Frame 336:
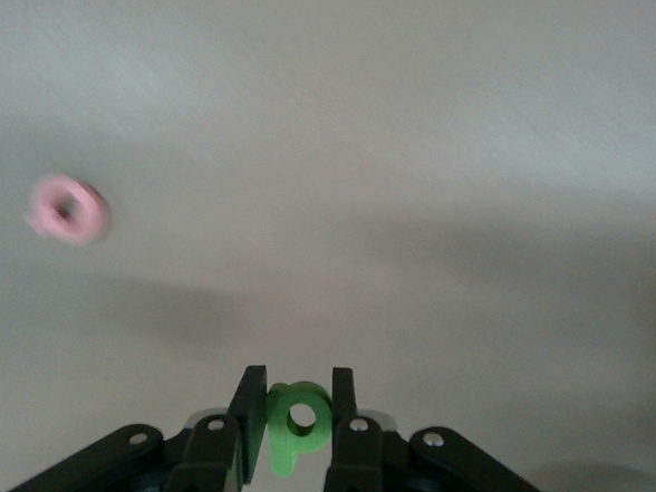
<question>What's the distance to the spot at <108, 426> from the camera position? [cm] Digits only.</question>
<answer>27</answer>
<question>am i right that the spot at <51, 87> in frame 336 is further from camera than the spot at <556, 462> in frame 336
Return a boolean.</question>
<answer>False</answer>
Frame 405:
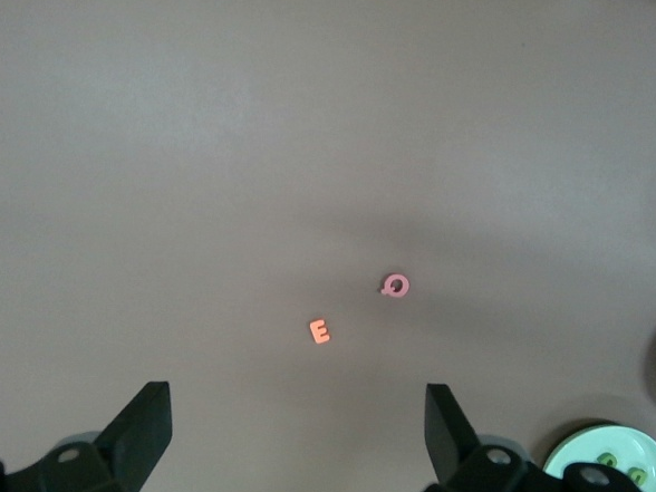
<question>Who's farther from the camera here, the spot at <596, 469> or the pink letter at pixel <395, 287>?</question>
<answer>pink letter at pixel <395, 287></answer>
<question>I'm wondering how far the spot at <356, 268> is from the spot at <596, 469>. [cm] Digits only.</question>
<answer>50</answer>
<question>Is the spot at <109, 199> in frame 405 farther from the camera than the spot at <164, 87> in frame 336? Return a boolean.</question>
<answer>True</answer>
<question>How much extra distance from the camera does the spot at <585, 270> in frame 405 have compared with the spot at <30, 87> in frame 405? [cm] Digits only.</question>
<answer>8</answer>
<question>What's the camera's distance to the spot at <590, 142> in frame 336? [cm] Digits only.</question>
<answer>25</answer>
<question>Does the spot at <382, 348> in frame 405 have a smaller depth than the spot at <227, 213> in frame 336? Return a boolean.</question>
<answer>False</answer>
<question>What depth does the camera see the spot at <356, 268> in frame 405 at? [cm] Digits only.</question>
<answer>60</answer>
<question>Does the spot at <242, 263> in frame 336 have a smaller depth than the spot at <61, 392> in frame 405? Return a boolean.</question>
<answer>True</answer>
